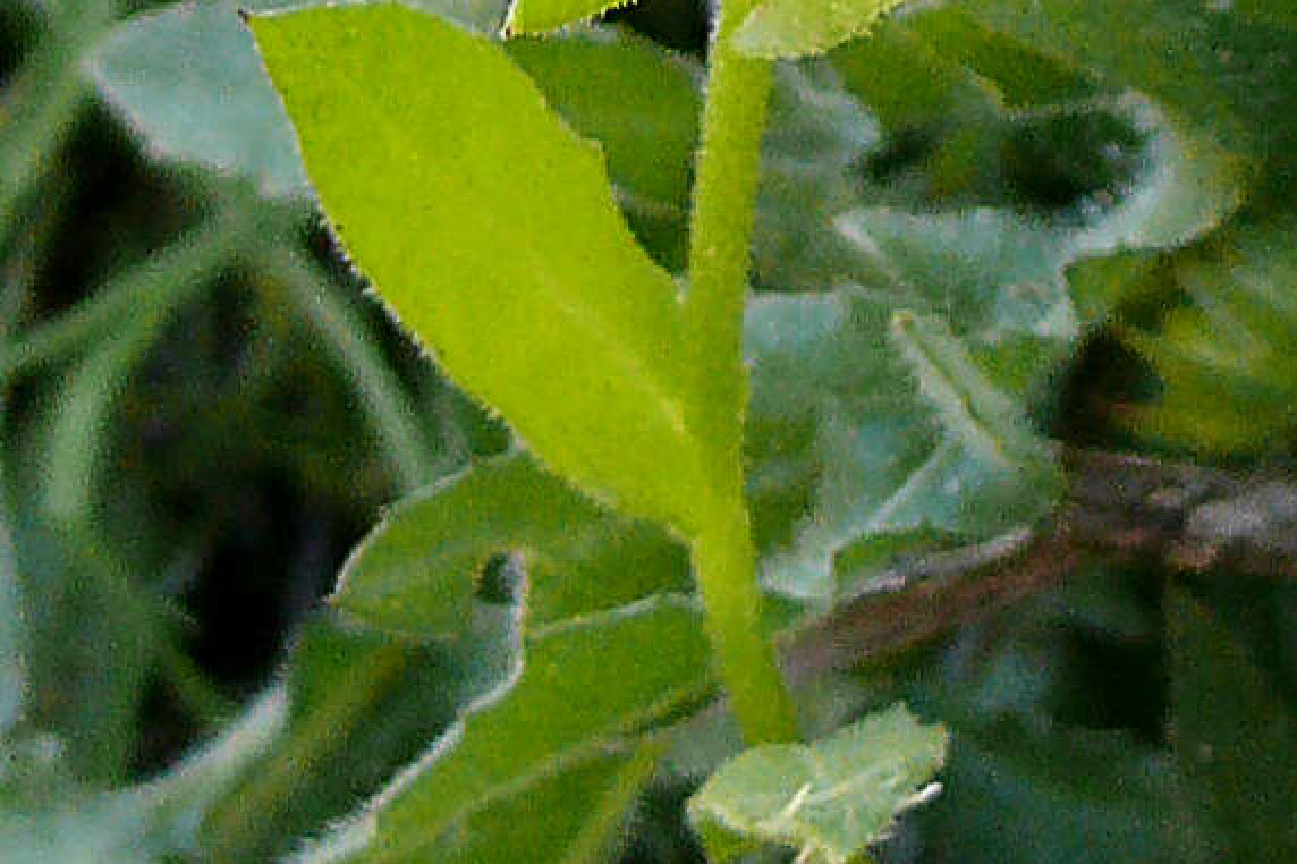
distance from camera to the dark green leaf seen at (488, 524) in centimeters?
14.3 cm
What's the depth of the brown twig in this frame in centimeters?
14.5 cm
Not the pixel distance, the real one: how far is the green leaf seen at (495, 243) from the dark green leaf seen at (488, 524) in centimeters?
2.1 cm
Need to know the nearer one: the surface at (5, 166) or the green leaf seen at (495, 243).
The green leaf seen at (495, 243)
